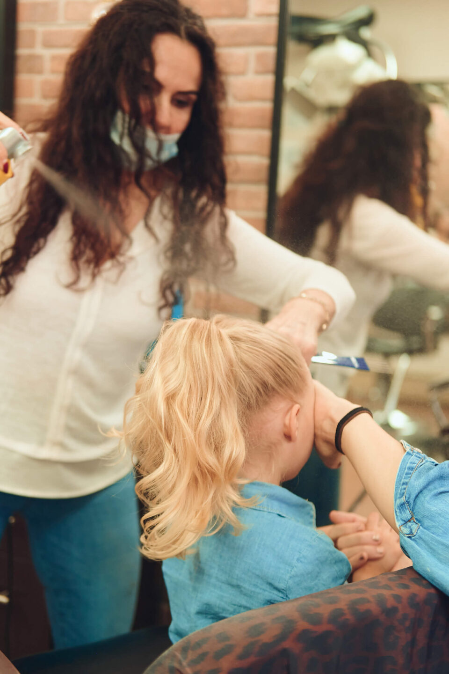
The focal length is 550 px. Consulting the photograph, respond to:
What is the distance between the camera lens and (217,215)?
128 centimetres

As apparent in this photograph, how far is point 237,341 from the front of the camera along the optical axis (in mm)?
900

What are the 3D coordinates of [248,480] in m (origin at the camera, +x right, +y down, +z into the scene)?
(0.04, 0.24, 0.90)

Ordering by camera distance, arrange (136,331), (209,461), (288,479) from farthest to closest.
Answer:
(136,331) → (288,479) → (209,461)

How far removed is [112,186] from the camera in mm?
1242

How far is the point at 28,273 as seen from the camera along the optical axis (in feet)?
3.92

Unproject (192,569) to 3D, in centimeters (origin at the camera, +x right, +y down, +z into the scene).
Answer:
(-5, 40, 94)

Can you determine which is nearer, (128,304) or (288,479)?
(288,479)

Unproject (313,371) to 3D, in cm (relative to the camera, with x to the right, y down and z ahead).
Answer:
(20, 8, 122)

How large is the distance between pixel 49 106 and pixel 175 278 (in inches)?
18.8

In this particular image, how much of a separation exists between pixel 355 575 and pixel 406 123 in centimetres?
94

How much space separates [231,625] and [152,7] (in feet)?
3.75

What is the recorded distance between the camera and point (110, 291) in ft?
4.03

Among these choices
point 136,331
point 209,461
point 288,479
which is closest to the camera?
point 209,461

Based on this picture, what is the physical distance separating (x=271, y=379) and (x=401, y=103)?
695 mm

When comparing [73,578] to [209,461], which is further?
[73,578]

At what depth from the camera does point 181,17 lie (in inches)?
45.5

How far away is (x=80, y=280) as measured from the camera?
1217 mm

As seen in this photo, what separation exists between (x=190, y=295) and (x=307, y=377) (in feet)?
1.40

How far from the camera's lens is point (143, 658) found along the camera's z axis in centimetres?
125

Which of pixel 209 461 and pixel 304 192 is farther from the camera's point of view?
pixel 304 192

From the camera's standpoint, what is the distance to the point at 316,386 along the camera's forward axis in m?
1.04

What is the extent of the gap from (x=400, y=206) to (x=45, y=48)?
0.89 m
